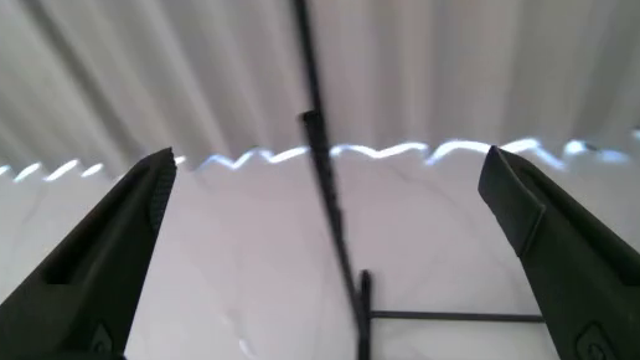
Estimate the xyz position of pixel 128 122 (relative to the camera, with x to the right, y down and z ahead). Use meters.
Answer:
(-0.670, -0.201, 1.364)

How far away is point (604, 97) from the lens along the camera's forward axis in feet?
4.04

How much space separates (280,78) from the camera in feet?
3.99

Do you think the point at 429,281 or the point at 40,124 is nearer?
the point at 429,281

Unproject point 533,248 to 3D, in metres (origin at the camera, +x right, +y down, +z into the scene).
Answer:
(0.097, 0.031, 0.188)

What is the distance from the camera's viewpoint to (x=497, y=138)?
53.14 inches

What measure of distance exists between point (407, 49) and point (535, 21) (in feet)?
1.05

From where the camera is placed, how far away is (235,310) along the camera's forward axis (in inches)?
43.47

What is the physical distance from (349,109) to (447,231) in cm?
48.0

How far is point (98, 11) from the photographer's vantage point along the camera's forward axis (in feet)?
3.50

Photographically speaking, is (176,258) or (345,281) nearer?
(345,281)

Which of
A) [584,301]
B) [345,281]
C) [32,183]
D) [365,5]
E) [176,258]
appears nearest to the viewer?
[584,301]

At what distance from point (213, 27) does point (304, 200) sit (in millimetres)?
602

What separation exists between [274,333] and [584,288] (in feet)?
3.25

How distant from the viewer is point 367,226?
125.4 centimetres

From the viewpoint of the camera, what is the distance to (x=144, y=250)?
0.17 m

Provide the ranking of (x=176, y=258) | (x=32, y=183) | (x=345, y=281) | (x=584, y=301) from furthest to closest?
(x=32, y=183)
(x=176, y=258)
(x=345, y=281)
(x=584, y=301)

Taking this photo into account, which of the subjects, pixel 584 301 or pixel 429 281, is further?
pixel 429 281

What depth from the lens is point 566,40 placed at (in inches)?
42.91

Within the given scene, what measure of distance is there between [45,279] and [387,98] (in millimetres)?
1198

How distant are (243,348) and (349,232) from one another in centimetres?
44.7

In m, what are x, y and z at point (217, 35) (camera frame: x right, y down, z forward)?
(-0.288, -0.406, 1.108)

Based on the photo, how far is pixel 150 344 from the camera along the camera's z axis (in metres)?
1.06
